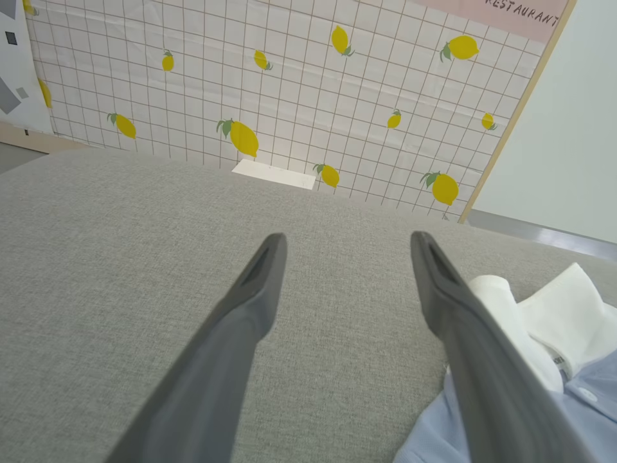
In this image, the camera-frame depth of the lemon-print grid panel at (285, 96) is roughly 80.9 cm.
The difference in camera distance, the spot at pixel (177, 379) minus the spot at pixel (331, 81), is -70.5 cm.
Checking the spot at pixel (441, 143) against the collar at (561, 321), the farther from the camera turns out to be the spot at pixel (441, 143).
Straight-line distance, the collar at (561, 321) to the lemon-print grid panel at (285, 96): 75.9 cm.
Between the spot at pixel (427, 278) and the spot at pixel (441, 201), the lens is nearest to the spot at pixel (427, 278).
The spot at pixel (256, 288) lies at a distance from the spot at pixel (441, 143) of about 85.6 cm.
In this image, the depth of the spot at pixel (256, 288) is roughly 8.6 cm.
